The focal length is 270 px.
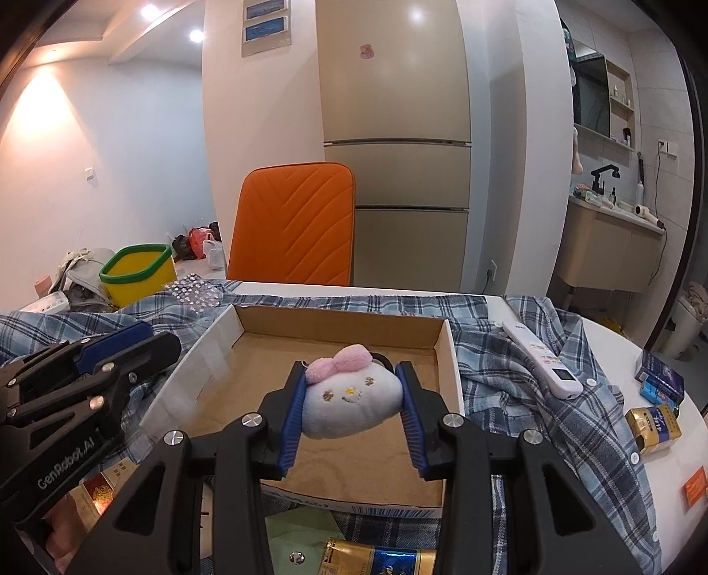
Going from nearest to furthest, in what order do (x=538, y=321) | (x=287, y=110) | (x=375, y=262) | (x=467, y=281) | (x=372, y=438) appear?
(x=372, y=438) → (x=538, y=321) → (x=375, y=262) → (x=287, y=110) → (x=467, y=281)

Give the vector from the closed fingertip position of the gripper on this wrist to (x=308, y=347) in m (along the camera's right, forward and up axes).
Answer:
(-0.051, 0.162, -0.018)

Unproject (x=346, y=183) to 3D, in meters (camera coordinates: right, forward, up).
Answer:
(-0.015, 0.507, 0.228)

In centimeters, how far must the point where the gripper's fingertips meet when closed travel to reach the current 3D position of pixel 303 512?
11.9

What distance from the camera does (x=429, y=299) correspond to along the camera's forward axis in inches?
14.66

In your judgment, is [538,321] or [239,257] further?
[239,257]

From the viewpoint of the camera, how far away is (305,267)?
1.963 ft

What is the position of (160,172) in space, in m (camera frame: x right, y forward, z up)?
(-2.037, 2.097, 1.325)

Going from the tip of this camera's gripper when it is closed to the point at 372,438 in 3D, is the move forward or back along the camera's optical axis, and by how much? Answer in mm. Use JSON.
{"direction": "forward", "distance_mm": 69}

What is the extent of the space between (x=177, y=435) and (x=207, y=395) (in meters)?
0.200

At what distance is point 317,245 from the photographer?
0.564m

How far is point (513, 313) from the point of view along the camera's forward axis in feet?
1.110

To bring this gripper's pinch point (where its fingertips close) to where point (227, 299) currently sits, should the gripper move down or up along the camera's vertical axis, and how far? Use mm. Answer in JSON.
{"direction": "up", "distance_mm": 35}

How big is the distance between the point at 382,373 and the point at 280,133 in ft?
5.199

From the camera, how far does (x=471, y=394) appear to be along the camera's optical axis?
22.6 centimetres

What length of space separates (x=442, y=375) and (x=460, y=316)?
0.126m

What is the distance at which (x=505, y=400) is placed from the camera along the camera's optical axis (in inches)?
8.27

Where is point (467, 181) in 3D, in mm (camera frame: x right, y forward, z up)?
(402, 842, 415)

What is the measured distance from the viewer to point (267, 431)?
0.073 meters

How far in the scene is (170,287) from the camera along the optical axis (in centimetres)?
35.3

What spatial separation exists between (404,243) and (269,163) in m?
0.981

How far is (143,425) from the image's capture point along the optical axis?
0.151 m

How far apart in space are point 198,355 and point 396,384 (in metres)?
0.222

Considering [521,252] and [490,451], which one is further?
[521,252]

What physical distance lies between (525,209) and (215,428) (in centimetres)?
118.0

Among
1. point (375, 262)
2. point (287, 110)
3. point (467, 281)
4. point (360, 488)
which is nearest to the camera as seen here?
point (360, 488)
